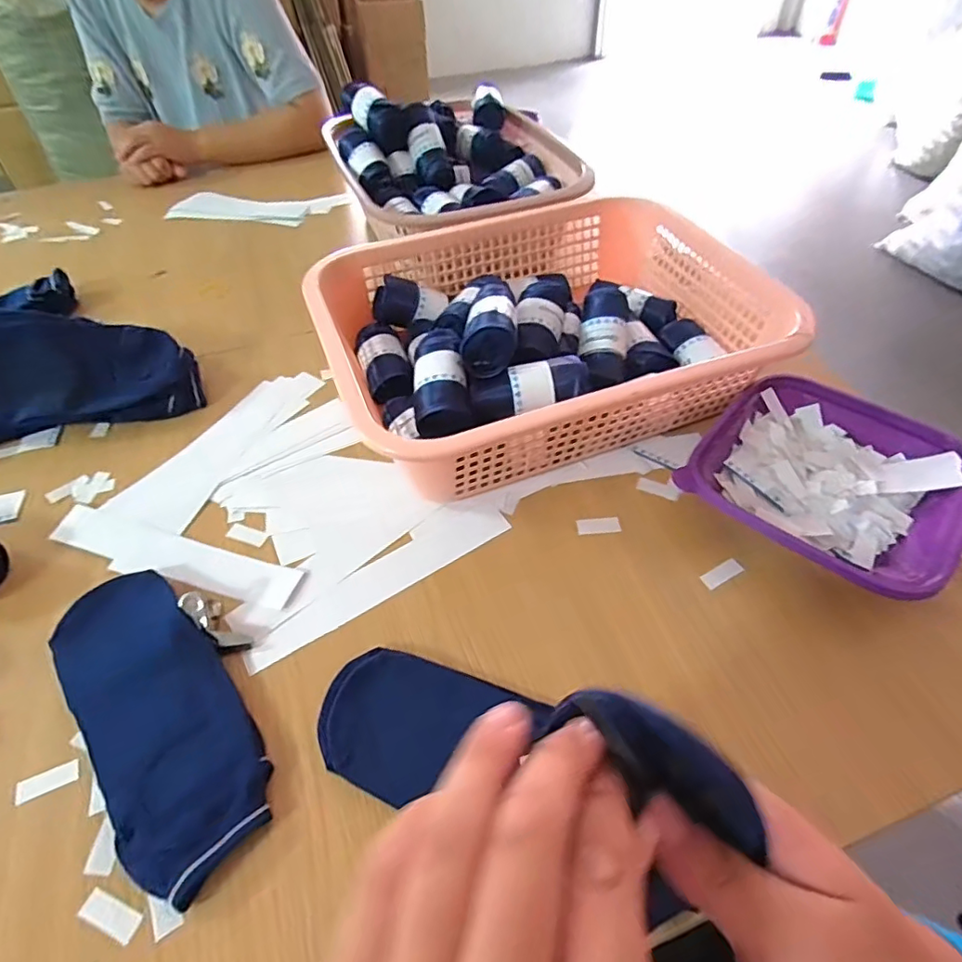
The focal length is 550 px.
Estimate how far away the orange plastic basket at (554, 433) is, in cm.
53.2
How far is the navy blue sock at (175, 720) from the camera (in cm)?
35.8
